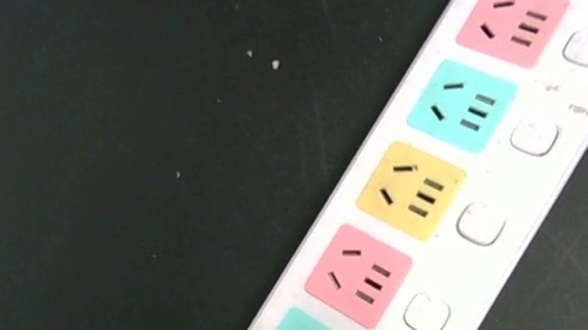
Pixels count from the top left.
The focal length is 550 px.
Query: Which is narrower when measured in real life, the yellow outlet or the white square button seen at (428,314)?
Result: the white square button
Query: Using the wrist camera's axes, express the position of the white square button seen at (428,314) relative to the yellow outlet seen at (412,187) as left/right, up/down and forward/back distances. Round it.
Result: 0.00 meters to the right; 0.05 meters down; 0.01 meters back
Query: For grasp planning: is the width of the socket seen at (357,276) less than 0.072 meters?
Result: yes
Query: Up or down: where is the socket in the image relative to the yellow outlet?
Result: down
